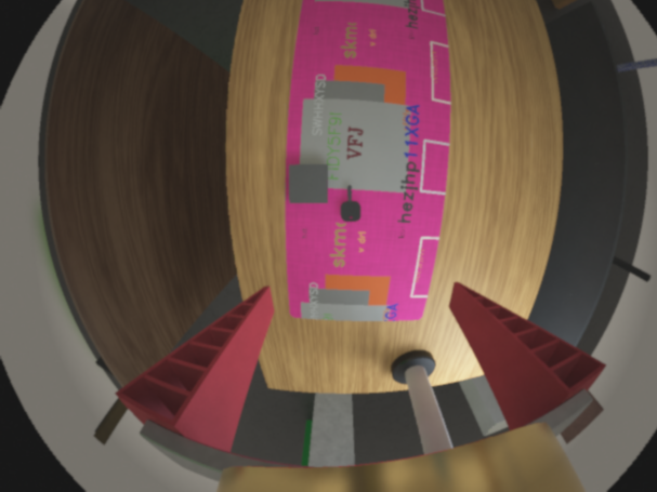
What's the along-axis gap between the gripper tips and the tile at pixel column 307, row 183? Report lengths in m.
0.196m
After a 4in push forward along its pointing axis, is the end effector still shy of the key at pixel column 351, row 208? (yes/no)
Yes
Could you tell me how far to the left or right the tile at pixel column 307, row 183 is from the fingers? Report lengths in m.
Left 0.057m
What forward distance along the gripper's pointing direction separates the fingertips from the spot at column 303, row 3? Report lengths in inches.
8.1in
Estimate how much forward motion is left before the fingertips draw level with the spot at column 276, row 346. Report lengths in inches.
8.0in
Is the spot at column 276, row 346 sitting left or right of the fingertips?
Left
